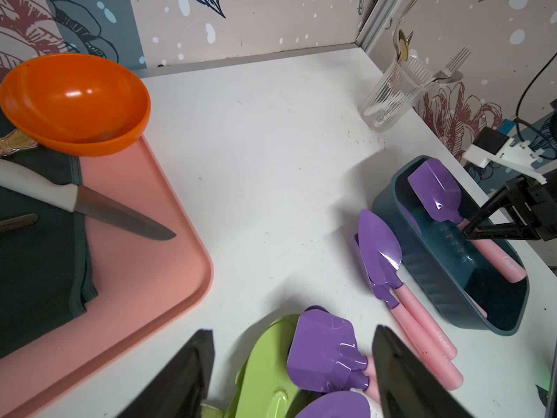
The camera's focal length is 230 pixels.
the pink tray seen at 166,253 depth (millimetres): 257
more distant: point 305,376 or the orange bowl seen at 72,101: orange bowl seen at 72,101
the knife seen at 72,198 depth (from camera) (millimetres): 241
